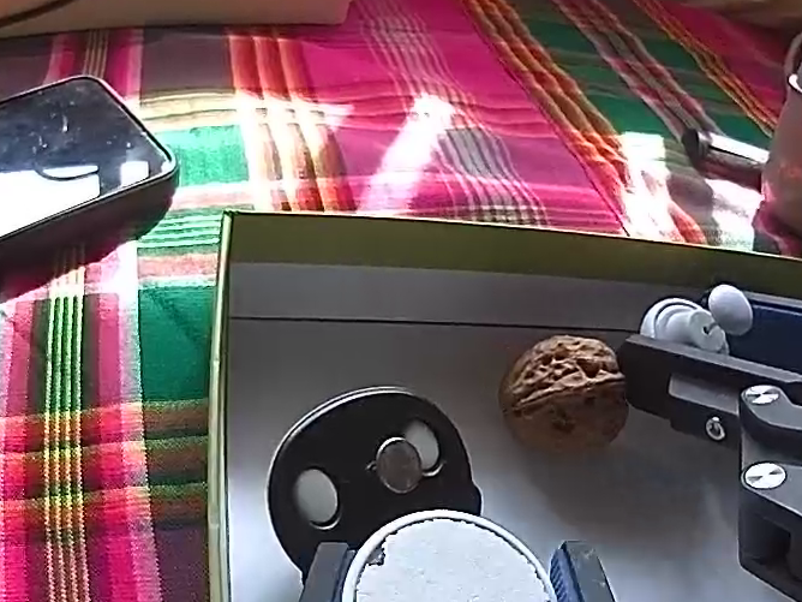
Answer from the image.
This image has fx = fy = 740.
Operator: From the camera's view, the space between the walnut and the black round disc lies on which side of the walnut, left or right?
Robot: left
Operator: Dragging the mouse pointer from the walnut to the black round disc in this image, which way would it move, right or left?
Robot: left
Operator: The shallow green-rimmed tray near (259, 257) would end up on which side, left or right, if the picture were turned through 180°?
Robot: right
